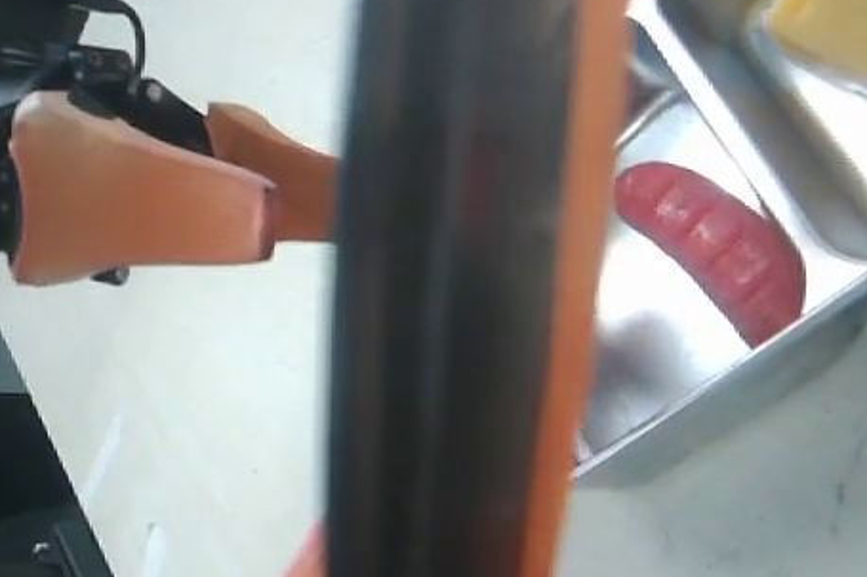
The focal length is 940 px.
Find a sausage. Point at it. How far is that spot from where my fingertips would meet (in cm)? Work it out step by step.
Where the fingertips would meet: at (418, 576), depth ≈ 12.0 cm
Sausage: at (736, 252), depth ≈ 28.5 cm
Forward = object depth - fingertip depth = 28.5 - 12.0 = 16.5 cm
Right of the fingertips ≈ 9.5 cm
Down from the fingertips ≈ -5.5 cm
Straight-line distance = √(forward² + right² + down²) = √(16.5² + 9.5² + (-5.5)²) = 19.8 cm
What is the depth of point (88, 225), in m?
0.260
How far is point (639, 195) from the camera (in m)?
0.306
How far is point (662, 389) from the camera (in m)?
0.330
